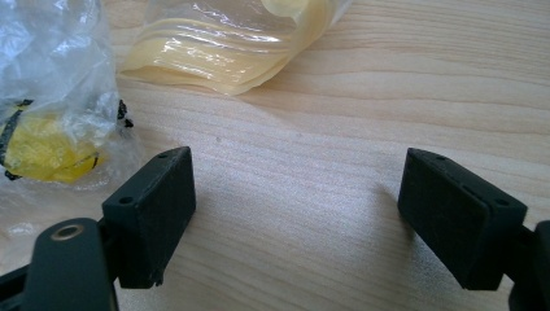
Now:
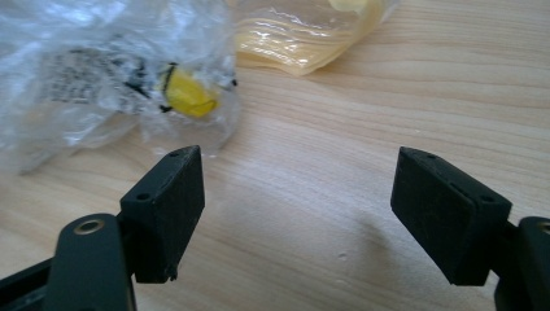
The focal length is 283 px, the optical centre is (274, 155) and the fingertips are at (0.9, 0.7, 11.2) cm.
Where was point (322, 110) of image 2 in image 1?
[260, 146]
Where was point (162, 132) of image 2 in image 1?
[23, 204]
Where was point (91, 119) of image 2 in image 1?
out of view
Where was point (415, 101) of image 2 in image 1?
[375, 128]
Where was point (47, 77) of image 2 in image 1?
out of view
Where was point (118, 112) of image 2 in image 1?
out of view
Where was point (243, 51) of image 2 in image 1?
[156, 65]
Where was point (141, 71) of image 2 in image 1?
out of view
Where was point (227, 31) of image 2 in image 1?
[98, 58]
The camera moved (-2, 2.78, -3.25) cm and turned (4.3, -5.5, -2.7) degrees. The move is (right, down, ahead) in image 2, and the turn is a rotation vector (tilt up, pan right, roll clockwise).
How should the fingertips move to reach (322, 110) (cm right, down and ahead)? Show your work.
Match in image 1: (260, 146)
Lens distortion: small
Corrected for the turn = (260, 146) rotated by (-4.3, 5.5, 2.7) degrees = (287, 167)
Shift in y = 167 - 110 = 57 px
Pixels from centre = 167 - 155 = 12 px
Depth = (focal length * move down - pixels from centre * move ahead) / shift = (283 * 2.78 - 12 * (-3.25)) / 57 = (786.74 - (-39)) / 57 = 825.74 / 57 = 14.5 cm
Right of the camera = (x - centre x) * depth / focal length = (322 - 274) * 14.5 / 283 = 2.5 cm
Down from the camera = (y - centre y) * depth / focal length = (110 - 155) * 14.5 / 283 = -2.3 cm
From the fingertips = (right, down, depth) - fingertips = (2.5, -2.3, 14.5) - (0.9, 0.7, 11.2) = (1.6, -3.0, 3.3) cm
Would closing now pinch that exact spot? no
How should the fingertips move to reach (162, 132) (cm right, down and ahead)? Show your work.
Match in image 1: (23, 204)
Lens distortion: small
Corrected for the turn = (23, 204) rotated by (-4.3, 5.5, 2.7) degrees = (63, 211)
Shift in x = 63 - 162 = -99 px
Pixels from centre = 63 - 274 = -211 px
Depth = (focal length * move right - pixels from centre * move ahead) / shift = (283 * (-2) - (-211) * (-3.25)) / (-99) = (-566 - 685.75) / (-99) = -1251.75 / (-99) = 12.6 cm
Right of the camera = (x - centre x) * depth / focal length = (162 - 274) * 12.6 / 283 = -5.0 cm
Down from the camera = (y - centre y) * depth / focal length = (132 - 155) * 12.6 / 283 = -1.0 cm
From the fingertips = (right, down, depth) - fingertips = (-5.0, -1.0, 12.6) - (0.9, 0.7, 11.2) = (-5.9, -1.7, 1.4) cm
Would closing now pinch that exact spot? no
